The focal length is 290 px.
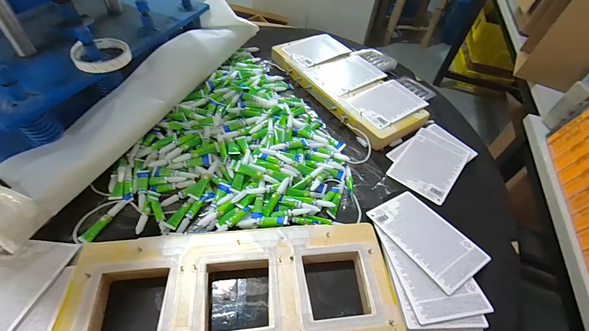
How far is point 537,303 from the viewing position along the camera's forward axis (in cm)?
91.1

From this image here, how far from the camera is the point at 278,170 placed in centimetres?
51.6

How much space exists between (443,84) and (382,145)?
2235 mm

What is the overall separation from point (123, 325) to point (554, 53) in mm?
1173

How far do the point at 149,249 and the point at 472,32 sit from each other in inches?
100.02

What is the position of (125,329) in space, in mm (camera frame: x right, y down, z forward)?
(-221, 215, 373)

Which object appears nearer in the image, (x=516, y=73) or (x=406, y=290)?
(x=406, y=290)

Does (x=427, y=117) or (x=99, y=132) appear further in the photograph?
(x=427, y=117)

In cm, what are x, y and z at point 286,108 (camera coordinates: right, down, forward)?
(-1.8, -12.6, 63.6)

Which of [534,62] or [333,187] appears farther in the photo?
[534,62]

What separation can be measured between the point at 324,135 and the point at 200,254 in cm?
35.3

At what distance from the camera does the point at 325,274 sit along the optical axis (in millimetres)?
447

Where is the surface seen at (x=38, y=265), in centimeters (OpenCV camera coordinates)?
(-36.1, 14.1, 40.2)

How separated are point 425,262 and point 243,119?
1.378 ft

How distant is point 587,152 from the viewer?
57.5 centimetres

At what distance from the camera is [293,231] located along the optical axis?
1.449 feet

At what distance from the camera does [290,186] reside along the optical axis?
1.665 ft

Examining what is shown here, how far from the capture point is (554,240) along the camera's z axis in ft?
1.848

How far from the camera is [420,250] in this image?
45.2cm

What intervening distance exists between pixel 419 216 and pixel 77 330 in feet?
1.703

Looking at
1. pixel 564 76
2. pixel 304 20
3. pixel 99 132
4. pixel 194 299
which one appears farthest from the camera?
pixel 304 20

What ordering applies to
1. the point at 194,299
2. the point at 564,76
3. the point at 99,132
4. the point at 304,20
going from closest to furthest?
the point at 194,299
the point at 99,132
the point at 564,76
the point at 304,20

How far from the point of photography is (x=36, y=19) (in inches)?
23.69
